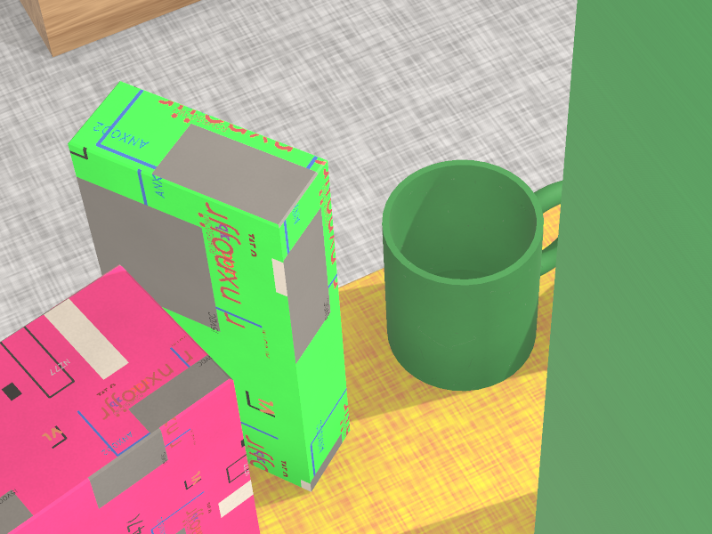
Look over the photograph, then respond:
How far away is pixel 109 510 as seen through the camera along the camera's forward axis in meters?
0.522

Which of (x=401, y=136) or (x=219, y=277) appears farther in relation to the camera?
(x=401, y=136)

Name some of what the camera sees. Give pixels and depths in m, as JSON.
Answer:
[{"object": "box", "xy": [228, 262], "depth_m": 0.643}]

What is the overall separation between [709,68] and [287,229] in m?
0.231

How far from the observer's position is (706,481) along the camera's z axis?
1.685ft

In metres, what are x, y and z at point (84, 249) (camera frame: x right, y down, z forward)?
(-0.302, -0.019, 1.937)

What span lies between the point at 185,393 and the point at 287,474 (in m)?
0.238

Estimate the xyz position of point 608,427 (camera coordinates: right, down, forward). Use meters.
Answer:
(0.083, 0.053, 0.576)

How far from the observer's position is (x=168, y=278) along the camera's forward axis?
675 mm

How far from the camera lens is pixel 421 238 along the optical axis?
792 mm

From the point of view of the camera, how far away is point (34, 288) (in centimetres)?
190.6

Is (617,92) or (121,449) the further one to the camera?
(121,449)

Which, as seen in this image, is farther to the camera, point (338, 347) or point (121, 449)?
point (338, 347)

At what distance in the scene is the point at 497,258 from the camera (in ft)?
2.635

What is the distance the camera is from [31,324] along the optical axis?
538 millimetres

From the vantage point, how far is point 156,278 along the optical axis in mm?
680

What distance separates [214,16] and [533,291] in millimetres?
1458

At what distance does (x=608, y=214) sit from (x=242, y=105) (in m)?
1.576
